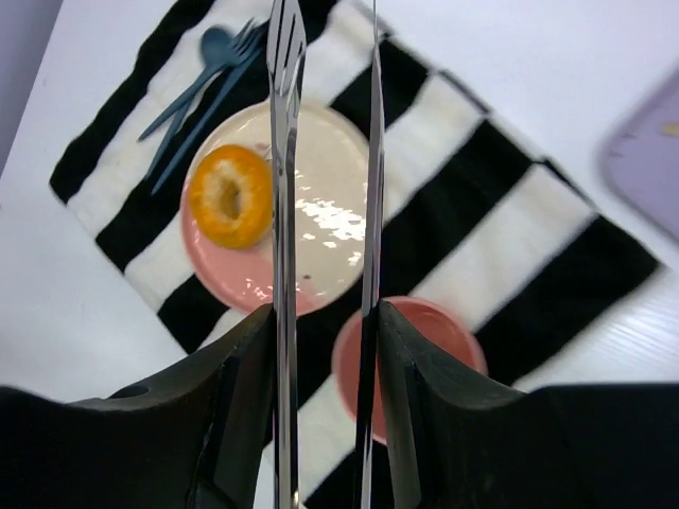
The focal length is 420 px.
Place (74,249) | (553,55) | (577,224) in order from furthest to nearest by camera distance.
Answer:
(74,249) → (553,55) → (577,224)

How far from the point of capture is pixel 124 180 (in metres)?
0.46

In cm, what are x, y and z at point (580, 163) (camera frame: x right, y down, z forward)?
(19.6, -7.7, 34.1)

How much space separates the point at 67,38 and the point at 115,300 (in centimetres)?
32.7

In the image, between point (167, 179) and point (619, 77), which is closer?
point (619, 77)

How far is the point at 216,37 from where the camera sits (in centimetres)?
42.4

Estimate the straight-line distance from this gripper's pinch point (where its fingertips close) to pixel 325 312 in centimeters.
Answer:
23.4

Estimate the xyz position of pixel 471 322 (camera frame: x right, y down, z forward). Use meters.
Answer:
(0.108, 0.054, 0.348)

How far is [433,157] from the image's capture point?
14.32 inches

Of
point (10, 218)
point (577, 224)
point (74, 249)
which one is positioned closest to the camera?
point (577, 224)

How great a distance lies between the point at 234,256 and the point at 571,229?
0.30m

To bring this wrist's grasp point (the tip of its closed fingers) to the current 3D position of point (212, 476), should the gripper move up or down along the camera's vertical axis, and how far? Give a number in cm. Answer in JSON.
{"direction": "down", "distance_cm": 1.8}

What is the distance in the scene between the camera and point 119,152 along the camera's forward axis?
0.46 meters

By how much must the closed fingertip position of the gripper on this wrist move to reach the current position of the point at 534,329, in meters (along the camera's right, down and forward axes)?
(0.157, 0.038, 0.181)

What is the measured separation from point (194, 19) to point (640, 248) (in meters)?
0.46

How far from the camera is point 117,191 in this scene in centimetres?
46.0

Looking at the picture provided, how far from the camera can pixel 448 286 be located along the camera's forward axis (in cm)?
35.4

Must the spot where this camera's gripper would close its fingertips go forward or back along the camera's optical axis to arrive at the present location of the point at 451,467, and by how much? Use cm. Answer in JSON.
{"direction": "back", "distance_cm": 9.3}

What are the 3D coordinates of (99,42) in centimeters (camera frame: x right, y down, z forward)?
(-28.5, -25.3, 48.8)

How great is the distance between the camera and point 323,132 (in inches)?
15.43

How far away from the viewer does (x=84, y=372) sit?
466mm

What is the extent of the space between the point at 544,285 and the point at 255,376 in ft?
0.97

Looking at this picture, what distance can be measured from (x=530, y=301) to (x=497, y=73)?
0.652 feet

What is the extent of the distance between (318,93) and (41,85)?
36.9 centimetres

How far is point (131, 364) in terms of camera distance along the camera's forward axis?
450mm

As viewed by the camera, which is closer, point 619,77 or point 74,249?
point 619,77
